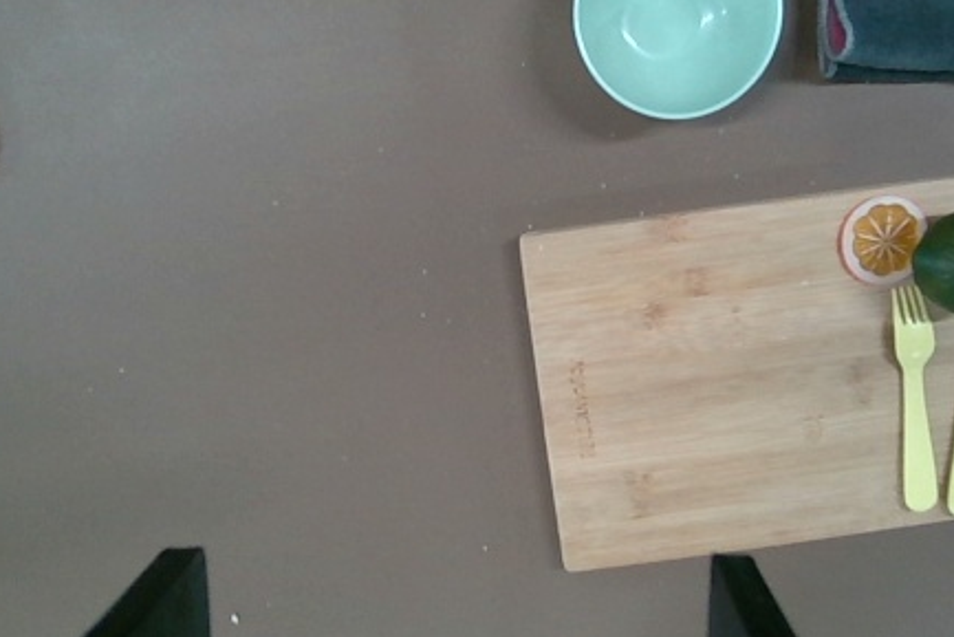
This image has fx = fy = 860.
horizontal and vertical end effector correction for the pale green bowl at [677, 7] (meters): 0.109 right, 0.175 up
the wooden cutting board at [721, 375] left-right offset from the gripper axis (meters): 0.146 right
TCP approach offset of the pale green bowl (meters): 0.382
